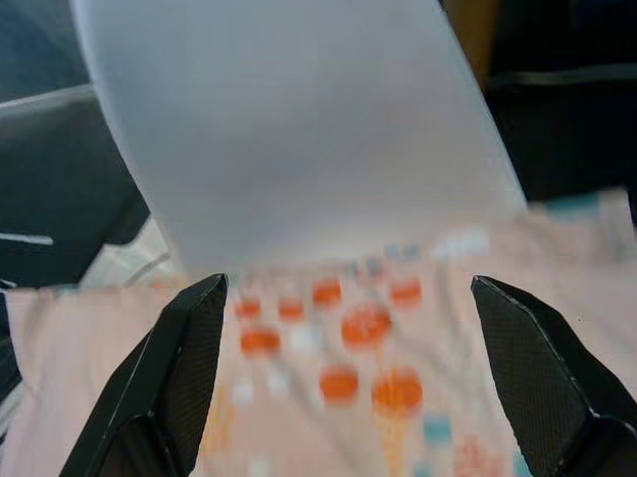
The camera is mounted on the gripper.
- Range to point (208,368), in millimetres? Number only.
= 92
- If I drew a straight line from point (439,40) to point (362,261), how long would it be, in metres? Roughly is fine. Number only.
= 0.23
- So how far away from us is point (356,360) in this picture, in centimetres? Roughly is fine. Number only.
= 36
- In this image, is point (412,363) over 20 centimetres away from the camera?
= Yes.
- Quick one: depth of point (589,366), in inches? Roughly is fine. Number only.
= 3
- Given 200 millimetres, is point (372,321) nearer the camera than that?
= No.
